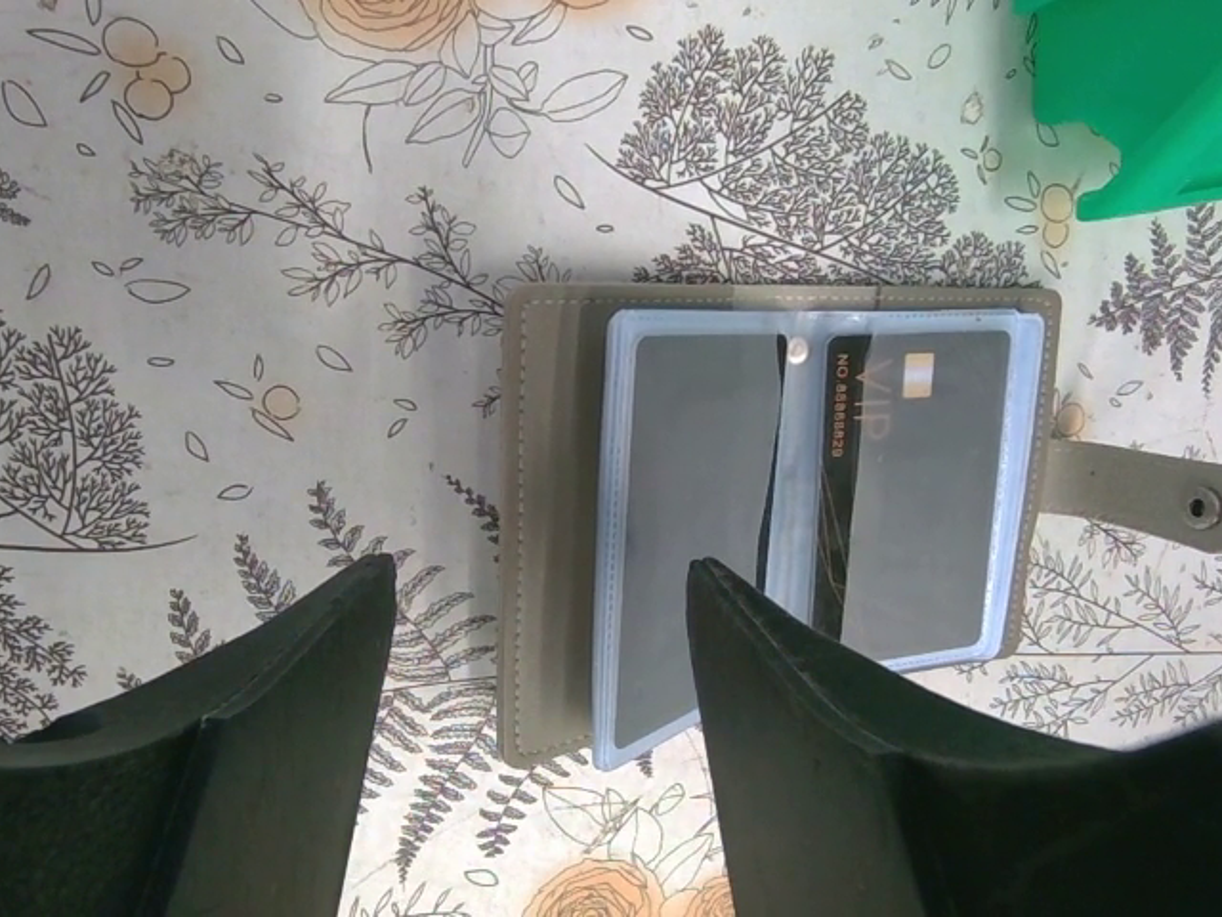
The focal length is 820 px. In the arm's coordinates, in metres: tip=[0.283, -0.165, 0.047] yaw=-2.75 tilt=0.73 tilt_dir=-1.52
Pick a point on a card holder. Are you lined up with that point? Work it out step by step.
Card holder: pixel (558, 316)
Where the gripper would land if lowered vertically: (516, 542)
Offset right in the image ≈ 0.008 m
Offset up in the image ≈ 0.045 m
Image right, in the arm's axes = (cos(yaw), sin(yaw)) = (cos(-2.75), sin(-2.75)) = (-0.924, -0.382)
Image up, in the arm's axes = (-sin(yaw), cos(yaw)) = (0.382, -0.924)
Move = offset right × image right + offset up × image up = 0.008 × (-0.924, -0.382) + 0.045 × (0.382, -0.924) = (0.010, -0.045) m
New position = tip + move = (0.283, -0.165) + (0.010, -0.045) = (0.293, -0.210) m
Distance to move = √(0.010² + (-0.045)²) = 0.046 m
Lined up (within 0.02 m)? 0.046 ≥ 0.02, so no
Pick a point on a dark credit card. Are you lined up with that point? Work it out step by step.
Dark credit card: pixel (911, 383)
Where the gripper would land if lowered vertically: (516, 542)
Offset right in the image ≈ 0.103 m
Offset up in the image ≈ 0.029 m
Image right, in the arm's axes = (cos(yaw), sin(yaw)) = (cos(-2.75), sin(-2.75)) = (-0.924, -0.382)
Image up, in the arm's axes = (-sin(yaw), cos(yaw)) = (0.382, -0.924)
Move = offset right × image right + offset up × image up = 0.103 × (-0.924, -0.382) + 0.029 × (0.382, -0.924) = (-0.084, -0.066) m
New position = tip + move = (0.283, -0.165) + (-0.084, -0.066) = (0.199, -0.231) m
Distance to move = √((-0.084)² + (-0.066)²) = 0.107 m
Lined up (within 0.02 m)? 0.107 ≥ 0.02, so no
